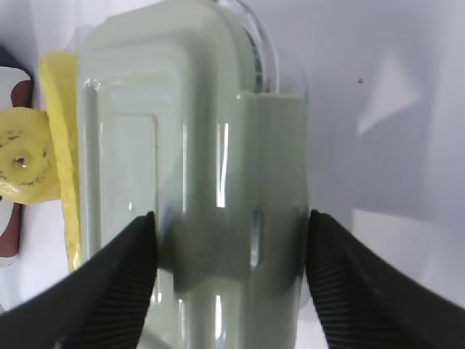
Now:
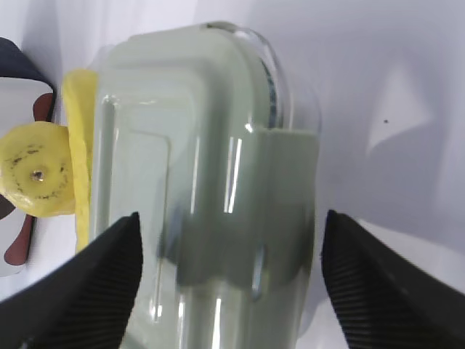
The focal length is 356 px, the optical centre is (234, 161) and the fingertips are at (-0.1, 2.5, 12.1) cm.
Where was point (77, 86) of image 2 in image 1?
[53, 67]
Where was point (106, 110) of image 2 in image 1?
[88, 95]
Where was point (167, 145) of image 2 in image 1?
[154, 122]
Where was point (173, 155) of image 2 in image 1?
[160, 132]
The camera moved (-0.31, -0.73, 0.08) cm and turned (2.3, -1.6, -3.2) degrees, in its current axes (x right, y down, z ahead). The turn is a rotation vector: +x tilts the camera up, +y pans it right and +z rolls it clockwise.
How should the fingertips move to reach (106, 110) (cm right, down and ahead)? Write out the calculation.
In image 1: (88, 95)
Lens distortion: small
With the camera's turn undone = (88, 95) rotated by (-2.3, 1.6, 3.2) degrees = (104, 103)
Disparity in y = 103 − 110 = -7 px, too small to triangulate
Depth ≈ 14.0 cm
Right of the camera = (x − centre x) × depth / focal length = (106 − 234) × 14.0 / 356 = -5.0 cm
Down from the camera = (y − centre y) × depth / focal length = (110 − 161) × 14.0 / 356 = -2.0 cm
Offset = (right, down, depth) − fingertips = (-5.0, -2.0, 14.0) − (-0.1, 2.5, 12.1) = (-4.9, -4.5, 1.9) cm
Would closing now pinch that exact spot? no
